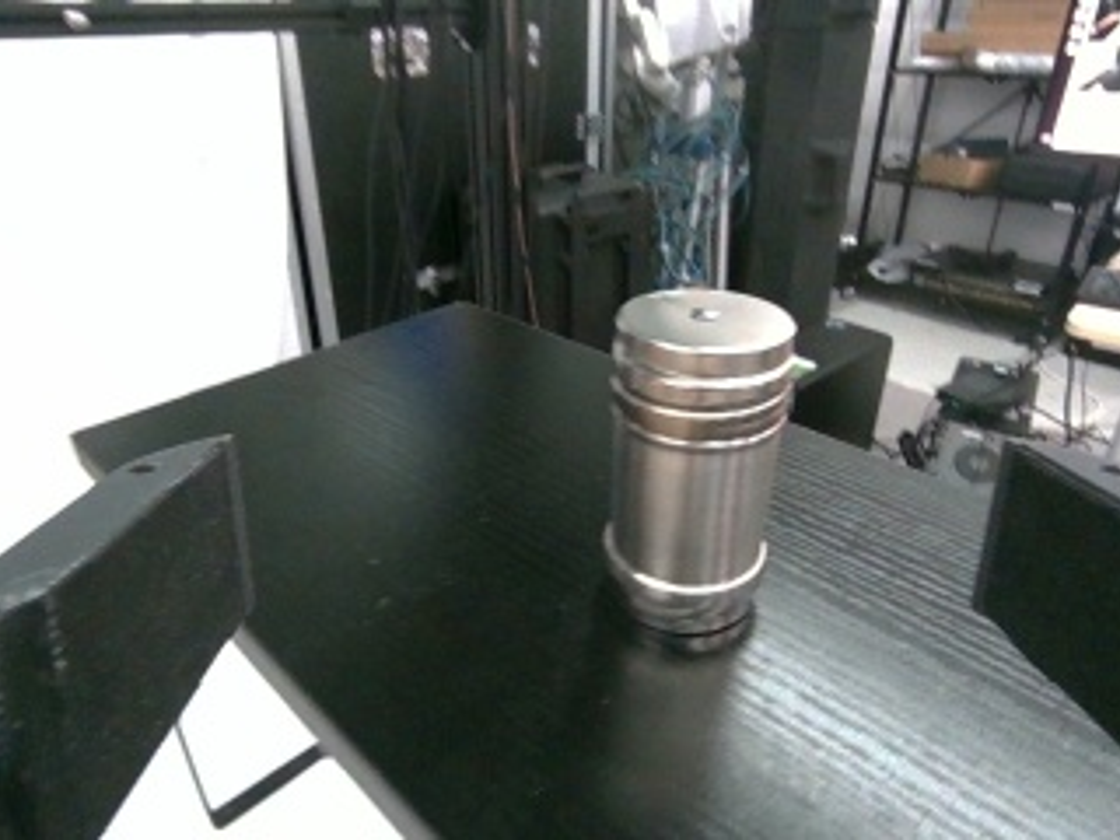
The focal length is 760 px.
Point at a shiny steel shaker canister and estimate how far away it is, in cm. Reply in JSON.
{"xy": [701, 348], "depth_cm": 16.0}
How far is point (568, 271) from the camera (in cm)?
197.1
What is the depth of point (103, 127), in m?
1.488
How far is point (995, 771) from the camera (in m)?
0.158
